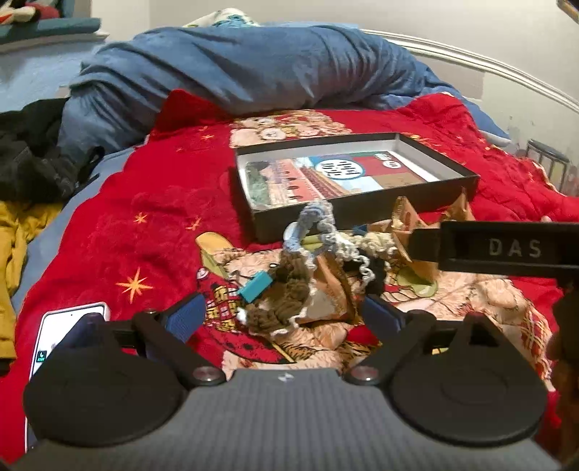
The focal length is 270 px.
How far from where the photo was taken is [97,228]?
0.28 m

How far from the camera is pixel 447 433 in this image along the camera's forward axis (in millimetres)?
34

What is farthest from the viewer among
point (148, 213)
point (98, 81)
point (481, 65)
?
point (481, 65)

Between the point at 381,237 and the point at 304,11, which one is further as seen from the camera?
the point at 304,11

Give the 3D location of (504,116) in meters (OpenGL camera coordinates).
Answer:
(1.290, 0.688, -1.089)

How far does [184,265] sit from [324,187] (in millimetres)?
224

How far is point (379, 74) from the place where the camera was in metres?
0.78

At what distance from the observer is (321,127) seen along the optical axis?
2.117 ft

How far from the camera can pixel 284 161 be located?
457 mm

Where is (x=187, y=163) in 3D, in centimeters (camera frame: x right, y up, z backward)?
(-18.5, 12.8, -47.0)

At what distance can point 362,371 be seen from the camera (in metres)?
0.06

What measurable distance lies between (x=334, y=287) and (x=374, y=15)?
1417 mm

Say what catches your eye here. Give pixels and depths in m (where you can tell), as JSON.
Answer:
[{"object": "teal clip", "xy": [255, 288], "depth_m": 0.200}, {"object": "yellow garment", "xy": [18, 239]}, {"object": "brown scrunchie", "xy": [286, 301], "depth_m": 0.176}, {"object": "blue-grey scrunchie", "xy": [318, 217], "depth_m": 0.246}, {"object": "blue duvet", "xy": [235, 69], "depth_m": 0.632}, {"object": "phone", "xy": [65, 326]}]

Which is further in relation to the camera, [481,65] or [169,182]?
[481,65]

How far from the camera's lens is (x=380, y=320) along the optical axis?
11.4 centimetres

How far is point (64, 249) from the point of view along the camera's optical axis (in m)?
0.25

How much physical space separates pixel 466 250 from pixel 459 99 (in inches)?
37.05

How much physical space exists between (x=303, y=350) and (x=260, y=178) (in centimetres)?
29.4
